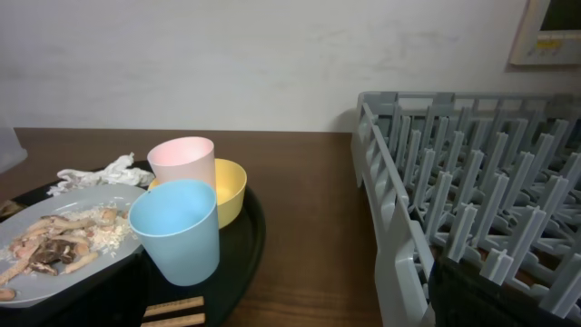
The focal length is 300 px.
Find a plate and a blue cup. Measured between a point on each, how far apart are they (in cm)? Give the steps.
Plate: at (37, 286), depth ≈ 28.8 cm
Blue cup: at (172, 212), depth ≈ 30.2 cm
Gap in the image plane ≈ 14.8 cm
Depth gap = 30.2 − 28.8 = 1.4 cm
Total distance = √(gap in the image plane² + depth gap²) = √(14.8² + 1.4²) = 14.9 cm
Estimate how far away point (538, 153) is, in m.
0.39
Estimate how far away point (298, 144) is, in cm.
57.7
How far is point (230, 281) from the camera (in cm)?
29.0
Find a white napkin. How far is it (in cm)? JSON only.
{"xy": [115, 173], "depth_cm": 43.4}
